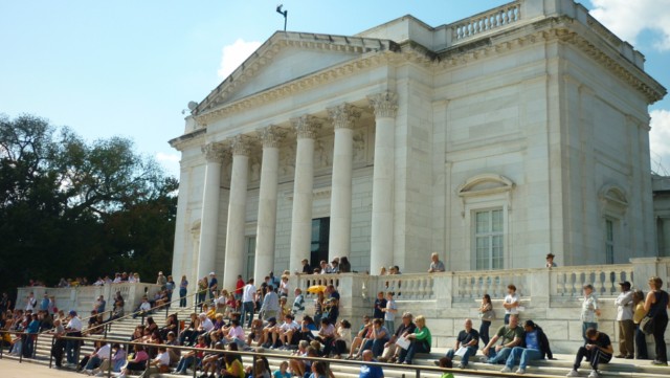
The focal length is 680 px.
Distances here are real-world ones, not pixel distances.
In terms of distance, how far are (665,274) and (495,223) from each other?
32.6ft

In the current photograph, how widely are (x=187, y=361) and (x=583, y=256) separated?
1385 centimetres

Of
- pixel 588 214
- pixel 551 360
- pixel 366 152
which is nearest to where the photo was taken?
pixel 551 360

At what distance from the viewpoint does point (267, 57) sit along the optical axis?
3266cm

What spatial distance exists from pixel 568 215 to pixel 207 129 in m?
19.6

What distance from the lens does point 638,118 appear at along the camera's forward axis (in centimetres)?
2912

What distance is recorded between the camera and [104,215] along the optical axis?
52344 millimetres

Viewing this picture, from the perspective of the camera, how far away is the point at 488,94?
26109mm

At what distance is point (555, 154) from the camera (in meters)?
23.8

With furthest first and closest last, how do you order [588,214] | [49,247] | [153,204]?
[153,204] > [49,247] > [588,214]

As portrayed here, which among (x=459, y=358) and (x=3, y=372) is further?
(x=3, y=372)

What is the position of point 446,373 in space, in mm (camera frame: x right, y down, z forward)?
(1830, 3025, 11195)

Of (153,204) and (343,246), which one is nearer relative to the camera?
(343,246)

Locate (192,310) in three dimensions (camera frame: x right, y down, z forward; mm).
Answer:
(-6080, 5167, 29016)

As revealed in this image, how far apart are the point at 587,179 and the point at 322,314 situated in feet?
36.3

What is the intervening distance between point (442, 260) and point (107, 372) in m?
12.8

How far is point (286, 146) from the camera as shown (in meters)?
34.8

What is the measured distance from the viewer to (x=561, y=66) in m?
24.5

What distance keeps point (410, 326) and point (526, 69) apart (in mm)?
12617

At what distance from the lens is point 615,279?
16641 mm

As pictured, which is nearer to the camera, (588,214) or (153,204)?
(588,214)

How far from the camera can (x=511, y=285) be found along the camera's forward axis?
55.4 ft

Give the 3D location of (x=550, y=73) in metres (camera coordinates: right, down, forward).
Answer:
(7.70, -4.12, 24.42)
